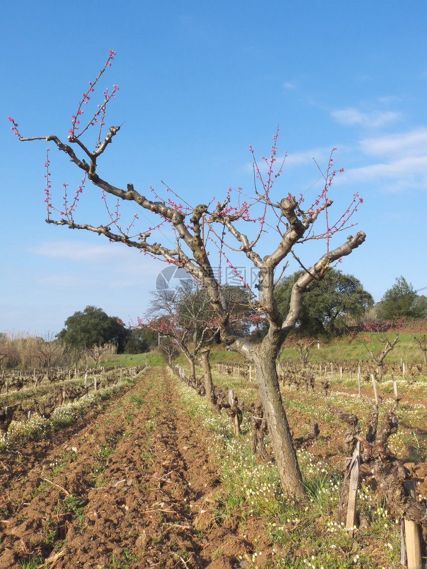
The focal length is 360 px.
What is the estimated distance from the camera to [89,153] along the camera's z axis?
17.5ft

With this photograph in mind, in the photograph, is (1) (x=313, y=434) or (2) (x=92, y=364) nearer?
(1) (x=313, y=434)

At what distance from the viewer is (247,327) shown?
30109 mm

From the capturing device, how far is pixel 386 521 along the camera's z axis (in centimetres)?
407

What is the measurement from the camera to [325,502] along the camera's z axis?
459 cm

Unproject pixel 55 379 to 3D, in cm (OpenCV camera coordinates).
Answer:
(-1247, 748, 2814)

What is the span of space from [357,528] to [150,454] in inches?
199

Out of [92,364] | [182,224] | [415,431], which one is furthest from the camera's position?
[92,364]

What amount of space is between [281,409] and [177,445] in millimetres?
4475

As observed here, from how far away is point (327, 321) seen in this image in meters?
49.7

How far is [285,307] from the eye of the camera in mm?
46094

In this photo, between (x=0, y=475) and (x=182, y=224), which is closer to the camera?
(x=182, y=224)

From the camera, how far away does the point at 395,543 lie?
3.62m

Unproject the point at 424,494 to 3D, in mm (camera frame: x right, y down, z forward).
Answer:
(2856, 2840, 4824)

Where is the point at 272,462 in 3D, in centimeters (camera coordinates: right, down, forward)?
(103, 310, 622)

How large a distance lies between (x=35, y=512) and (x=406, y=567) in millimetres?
4864

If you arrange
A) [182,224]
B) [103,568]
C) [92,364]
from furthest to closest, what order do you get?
[92,364] → [182,224] → [103,568]

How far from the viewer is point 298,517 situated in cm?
441

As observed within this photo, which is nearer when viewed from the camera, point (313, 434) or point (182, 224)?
point (182, 224)

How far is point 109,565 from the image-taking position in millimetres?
3854

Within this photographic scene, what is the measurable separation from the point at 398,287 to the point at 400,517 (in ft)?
171

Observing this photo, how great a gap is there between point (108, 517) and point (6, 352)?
1482 inches

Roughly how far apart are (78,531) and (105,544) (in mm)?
635
